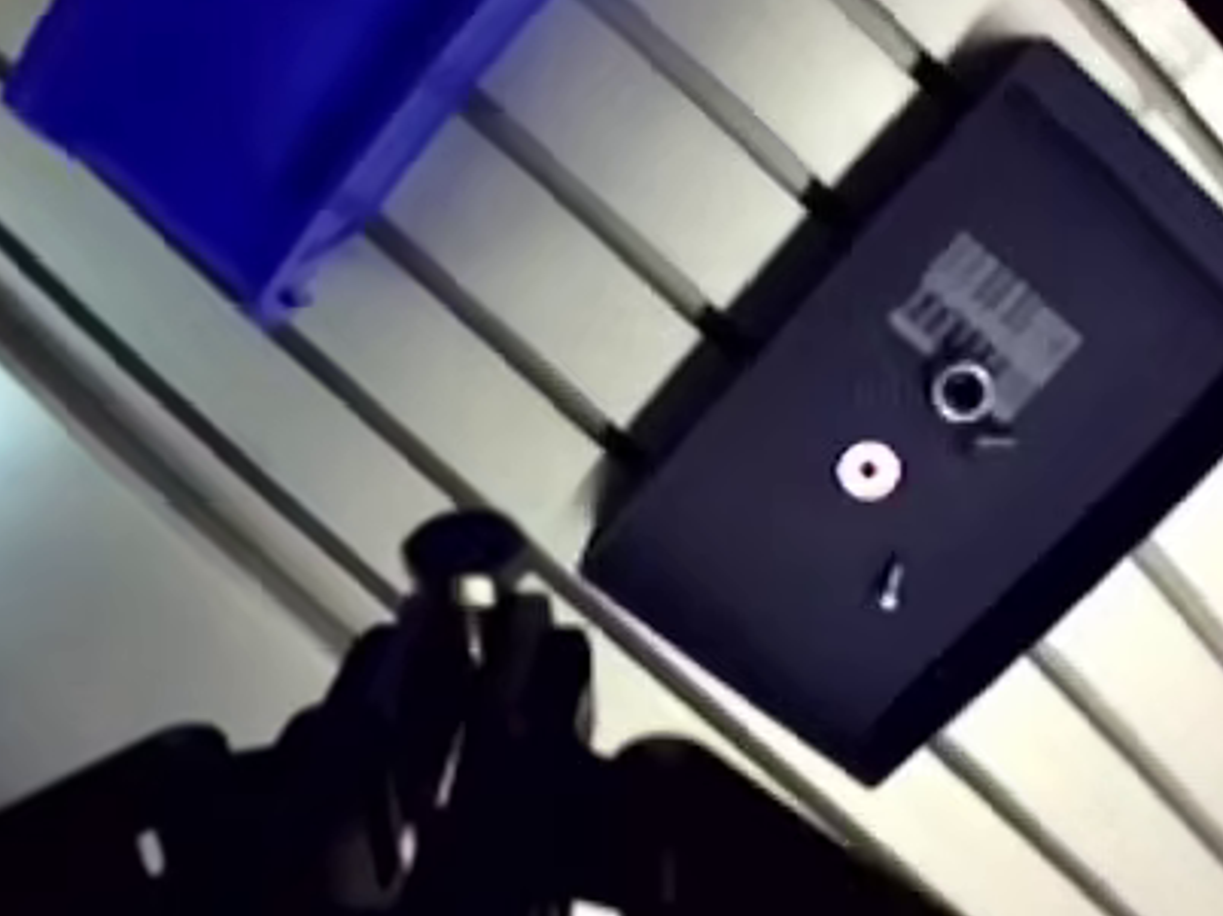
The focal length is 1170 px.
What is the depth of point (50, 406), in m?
0.380
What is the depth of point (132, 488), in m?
0.390
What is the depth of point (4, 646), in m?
0.426
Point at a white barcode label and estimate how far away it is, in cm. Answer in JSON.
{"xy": [972, 311], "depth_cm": 34.2}
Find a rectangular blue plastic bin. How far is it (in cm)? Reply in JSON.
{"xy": [257, 59], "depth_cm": 33.0}
